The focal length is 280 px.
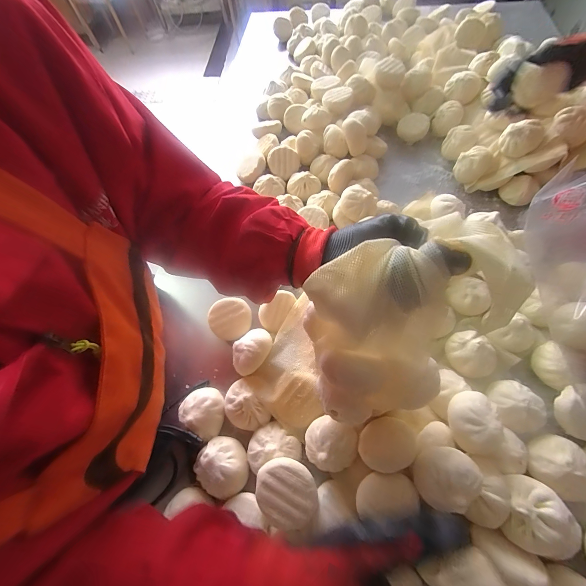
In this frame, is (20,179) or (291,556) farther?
(291,556)

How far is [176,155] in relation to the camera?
0.923 feet

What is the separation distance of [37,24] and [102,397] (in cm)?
22.9

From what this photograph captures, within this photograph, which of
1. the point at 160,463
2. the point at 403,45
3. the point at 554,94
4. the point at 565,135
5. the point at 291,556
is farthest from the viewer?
the point at 403,45

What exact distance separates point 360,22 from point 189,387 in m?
1.257

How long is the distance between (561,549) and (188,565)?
0.406 m

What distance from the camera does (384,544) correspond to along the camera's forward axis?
176 millimetres

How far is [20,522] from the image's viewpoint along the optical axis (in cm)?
17.2

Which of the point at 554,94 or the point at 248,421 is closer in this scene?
the point at 248,421

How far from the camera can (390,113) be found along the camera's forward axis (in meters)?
0.725

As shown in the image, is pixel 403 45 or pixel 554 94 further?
pixel 403 45

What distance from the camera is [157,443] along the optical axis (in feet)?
1.372

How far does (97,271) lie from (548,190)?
23.29 inches

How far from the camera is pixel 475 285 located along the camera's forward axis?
1.580 feet

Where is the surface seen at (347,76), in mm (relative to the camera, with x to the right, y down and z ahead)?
(152, -603, 770)

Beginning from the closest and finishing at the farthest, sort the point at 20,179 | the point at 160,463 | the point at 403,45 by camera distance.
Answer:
1. the point at 20,179
2. the point at 160,463
3. the point at 403,45

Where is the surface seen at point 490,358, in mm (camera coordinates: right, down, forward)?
(314, 104, 439)

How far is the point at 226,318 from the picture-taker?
496 mm

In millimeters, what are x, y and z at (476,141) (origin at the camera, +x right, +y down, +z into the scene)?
(416, -345, 628)

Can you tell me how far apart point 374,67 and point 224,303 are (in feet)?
2.417

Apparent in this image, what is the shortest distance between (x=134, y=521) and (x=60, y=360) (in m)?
0.170

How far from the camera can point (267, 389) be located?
1.434 feet

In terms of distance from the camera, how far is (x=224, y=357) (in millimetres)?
507
